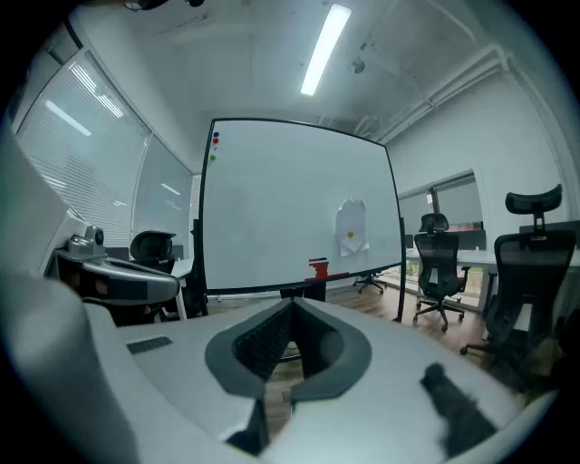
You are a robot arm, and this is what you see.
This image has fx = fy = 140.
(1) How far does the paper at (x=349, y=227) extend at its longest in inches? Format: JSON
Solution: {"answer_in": 11.3}
